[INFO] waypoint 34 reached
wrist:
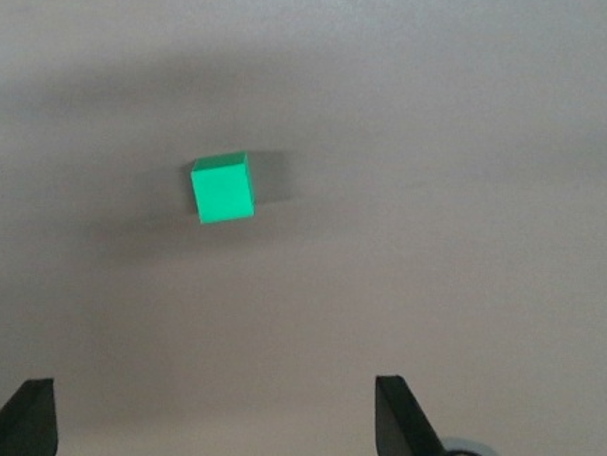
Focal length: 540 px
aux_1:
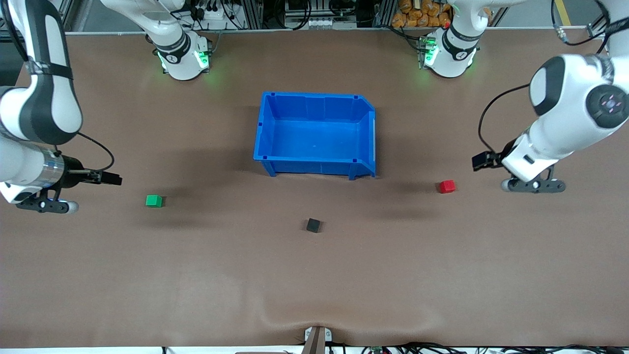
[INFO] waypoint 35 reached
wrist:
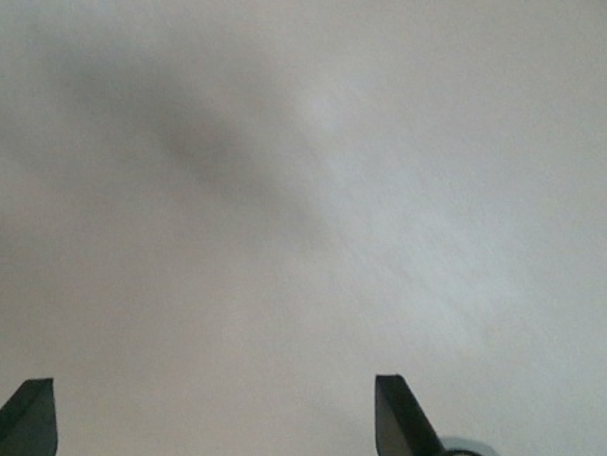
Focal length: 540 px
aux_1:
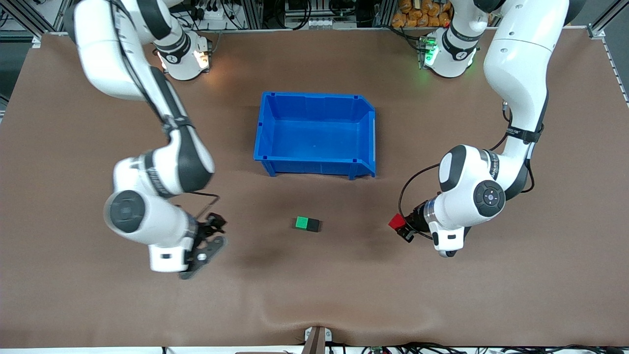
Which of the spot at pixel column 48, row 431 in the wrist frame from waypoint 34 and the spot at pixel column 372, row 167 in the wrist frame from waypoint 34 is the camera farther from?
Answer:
Farther: the spot at pixel column 372, row 167 in the wrist frame from waypoint 34
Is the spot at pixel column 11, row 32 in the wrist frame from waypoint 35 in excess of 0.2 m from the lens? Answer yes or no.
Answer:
yes
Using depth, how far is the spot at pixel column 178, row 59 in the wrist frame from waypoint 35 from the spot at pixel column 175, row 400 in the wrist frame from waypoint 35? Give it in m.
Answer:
It's about 0.222 m.
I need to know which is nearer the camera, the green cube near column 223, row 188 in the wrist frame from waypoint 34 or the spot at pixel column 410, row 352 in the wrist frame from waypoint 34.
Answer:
The green cube near column 223, row 188 in the wrist frame from waypoint 34 sits closer.
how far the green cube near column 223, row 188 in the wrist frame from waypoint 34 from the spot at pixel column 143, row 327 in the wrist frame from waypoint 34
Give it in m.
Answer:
It comes to 0.141 m.
